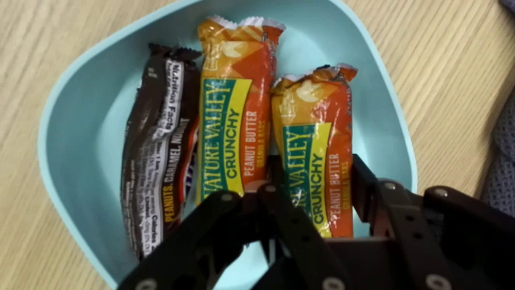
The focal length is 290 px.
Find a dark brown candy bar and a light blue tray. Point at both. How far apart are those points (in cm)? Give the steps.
Dark brown candy bar: at (155, 149), depth ≈ 14.4 cm
Light blue tray: at (66, 82), depth ≈ 13.7 cm
Gap across the image ≈ 4.9 cm
Depth gap = 14.4 - 13.7 = 0.7 cm
Straight-line distance = sqrt(gap across the image^2 + depth gap^2) = sqrt(4.9^2 + 0.7^2) = 4.9 cm
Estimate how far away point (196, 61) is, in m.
0.154
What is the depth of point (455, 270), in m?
0.075
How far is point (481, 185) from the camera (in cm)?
22.2
